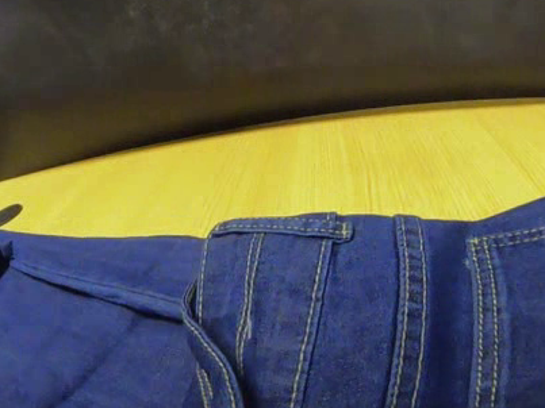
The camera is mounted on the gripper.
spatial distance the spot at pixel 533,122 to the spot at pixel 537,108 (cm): 5.2
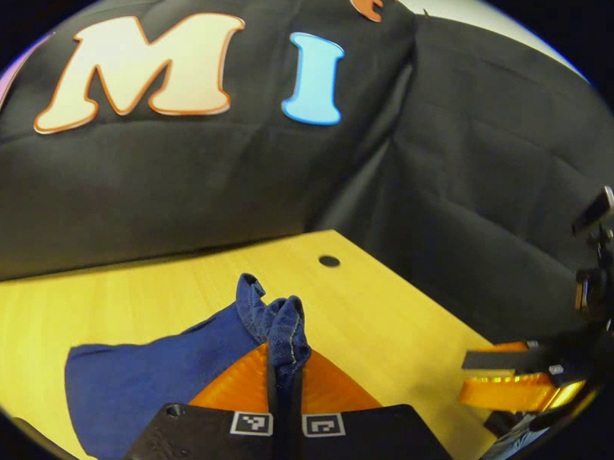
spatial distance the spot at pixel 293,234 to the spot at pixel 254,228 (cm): 12.3
